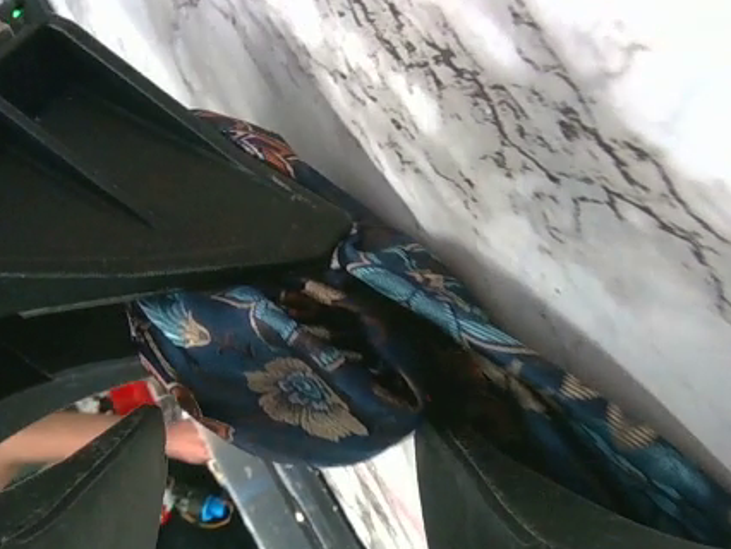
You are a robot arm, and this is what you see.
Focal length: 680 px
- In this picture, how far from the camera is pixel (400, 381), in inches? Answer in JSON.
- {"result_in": 5.2}
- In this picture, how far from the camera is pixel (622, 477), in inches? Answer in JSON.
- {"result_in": 4.3}
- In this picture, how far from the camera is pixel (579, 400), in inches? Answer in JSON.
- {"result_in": 4.4}
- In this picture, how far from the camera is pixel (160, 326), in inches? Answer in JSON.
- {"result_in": 5.2}
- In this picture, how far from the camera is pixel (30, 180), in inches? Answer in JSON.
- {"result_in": 5.4}
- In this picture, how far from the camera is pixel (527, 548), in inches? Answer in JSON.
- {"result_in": 2.8}
